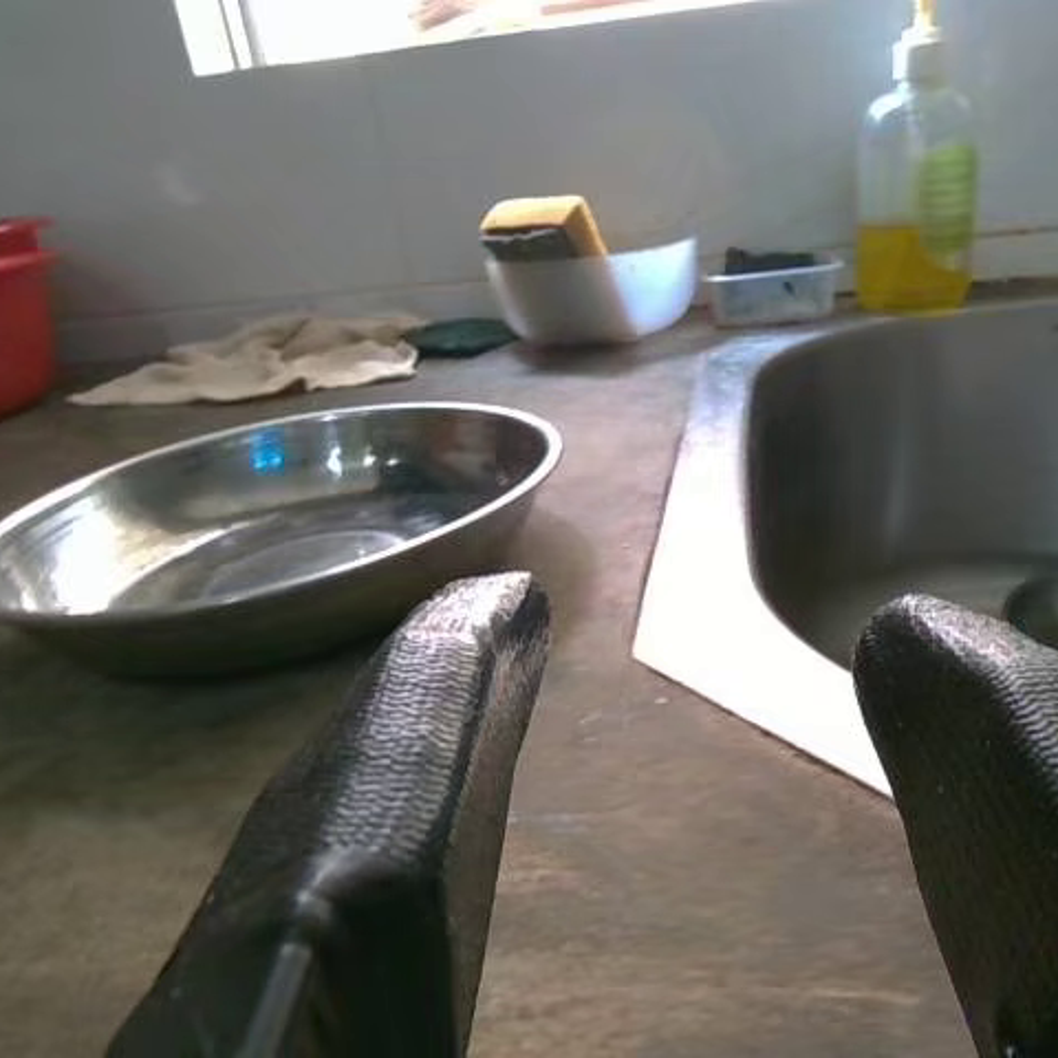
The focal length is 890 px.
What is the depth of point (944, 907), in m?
0.081
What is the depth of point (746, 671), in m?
0.204
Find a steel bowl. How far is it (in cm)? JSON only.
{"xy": [256, 545], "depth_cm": 30.7}
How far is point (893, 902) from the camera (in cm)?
13.9
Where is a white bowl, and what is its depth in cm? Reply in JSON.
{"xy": [620, 296], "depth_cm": 53.1}
